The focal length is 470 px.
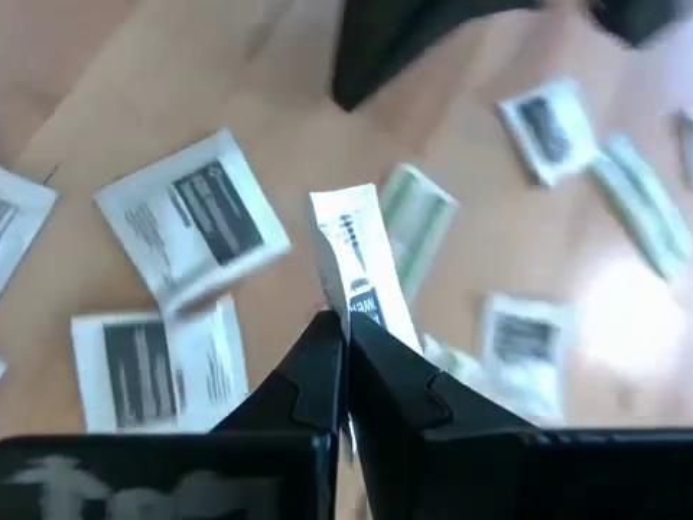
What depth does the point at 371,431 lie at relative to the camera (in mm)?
84

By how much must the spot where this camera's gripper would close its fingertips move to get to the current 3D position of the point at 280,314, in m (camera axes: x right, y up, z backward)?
(-0.027, -0.004, -0.075)

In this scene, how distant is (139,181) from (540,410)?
0.213 metres

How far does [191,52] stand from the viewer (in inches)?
7.01

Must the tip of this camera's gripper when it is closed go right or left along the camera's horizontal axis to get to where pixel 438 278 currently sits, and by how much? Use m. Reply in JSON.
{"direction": "right", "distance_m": 0.040}

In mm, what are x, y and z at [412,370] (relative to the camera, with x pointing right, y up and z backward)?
(10, -18, -77)

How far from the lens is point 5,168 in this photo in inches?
5.74

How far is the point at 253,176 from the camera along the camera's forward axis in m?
0.185

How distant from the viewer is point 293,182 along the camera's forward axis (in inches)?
7.58

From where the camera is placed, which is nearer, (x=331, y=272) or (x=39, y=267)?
(x=331, y=272)

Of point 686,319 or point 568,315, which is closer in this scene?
point 568,315

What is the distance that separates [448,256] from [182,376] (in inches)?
5.07

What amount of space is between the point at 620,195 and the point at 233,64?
0.228 m

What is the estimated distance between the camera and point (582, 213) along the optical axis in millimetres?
268

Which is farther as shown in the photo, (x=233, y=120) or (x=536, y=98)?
(x=536, y=98)

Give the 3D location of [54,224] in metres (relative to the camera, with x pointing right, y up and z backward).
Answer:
(-0.100, 0.012, -0.151)

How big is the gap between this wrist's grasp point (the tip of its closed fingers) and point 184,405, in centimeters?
8.7

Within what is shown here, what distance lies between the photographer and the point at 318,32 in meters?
0.205

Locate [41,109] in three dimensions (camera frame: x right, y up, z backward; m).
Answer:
(-0.106, 0.052, -0.153)

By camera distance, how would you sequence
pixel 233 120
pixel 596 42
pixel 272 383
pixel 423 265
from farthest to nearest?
pixel 596 42 > pixel 423 265 > pixel 233 120 > pixel 272 383

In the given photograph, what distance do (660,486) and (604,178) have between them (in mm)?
277

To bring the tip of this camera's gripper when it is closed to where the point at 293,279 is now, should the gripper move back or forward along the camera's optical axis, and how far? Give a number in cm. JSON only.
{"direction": "forward", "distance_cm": 7.9}

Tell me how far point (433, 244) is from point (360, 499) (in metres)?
0.113

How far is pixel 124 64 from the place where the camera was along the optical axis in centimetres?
16.7

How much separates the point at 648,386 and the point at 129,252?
0.283m

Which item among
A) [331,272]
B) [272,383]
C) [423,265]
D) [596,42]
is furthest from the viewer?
[596,42]

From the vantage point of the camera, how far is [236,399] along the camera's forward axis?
173 mm
